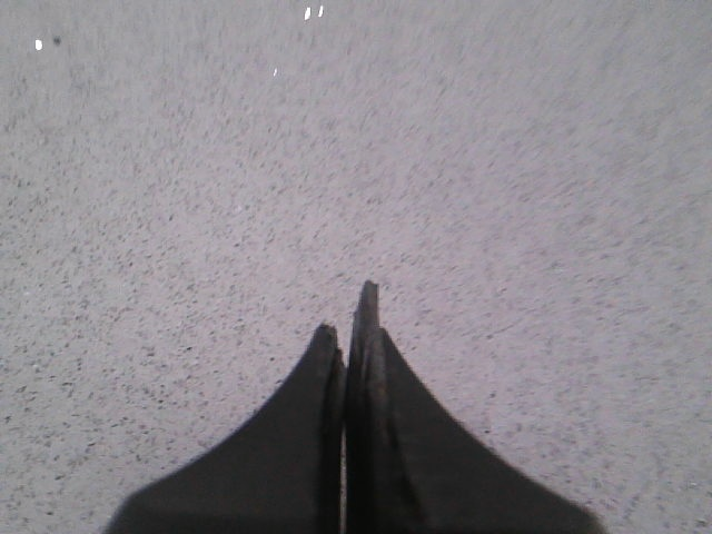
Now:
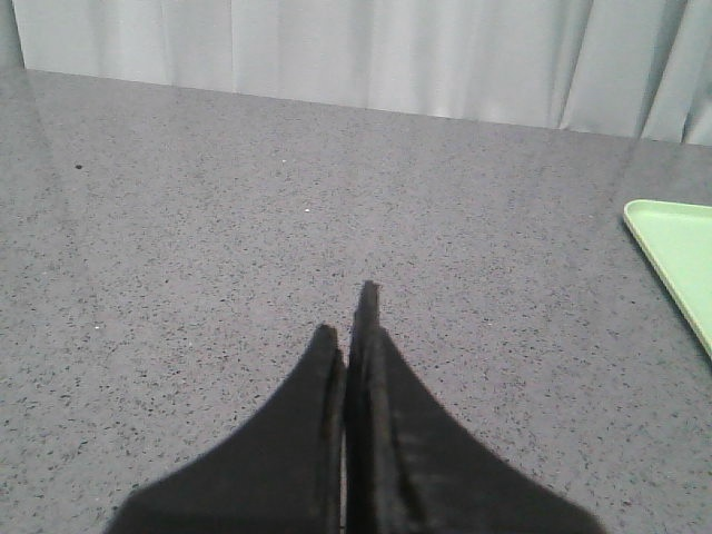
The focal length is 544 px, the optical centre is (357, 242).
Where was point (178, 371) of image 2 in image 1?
[189, 347]
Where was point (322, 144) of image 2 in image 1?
out of view
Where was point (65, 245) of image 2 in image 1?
[49, 168]
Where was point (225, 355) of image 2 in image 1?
[241, 324]
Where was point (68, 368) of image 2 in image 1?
[67, 346]
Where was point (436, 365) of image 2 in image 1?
[490, 334]
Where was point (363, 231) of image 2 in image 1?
[405, 132]
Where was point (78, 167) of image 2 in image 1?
[56, 45]
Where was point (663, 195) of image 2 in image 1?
out of view
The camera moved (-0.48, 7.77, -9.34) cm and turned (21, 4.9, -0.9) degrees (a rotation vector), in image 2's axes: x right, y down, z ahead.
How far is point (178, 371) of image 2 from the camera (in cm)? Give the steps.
Match in image 1: (189, 347)
Lens distortion: small
With the camera's turn undone = (189, 347) rotated by (-21, -4.9, 0.9) degrees = (101, 586)
Disparity in y = 586 − 371 = 215 px
Pixels from centre = 586 − 242 = 344 px
Depth = (focal length × move down − pixels from centre × move ahead) ÷ disparity = (544 × 7.77 − 344 × (-9.34)) ÷ 215 = (4226.88 − (-3212.96)) ÷ 215 = 7439.84 ÷ 215 = 34.6 cm
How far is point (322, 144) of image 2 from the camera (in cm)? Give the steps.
Match in image 1: out of view, so can't triangulate
Depth by eye ≈ 63.9 cm
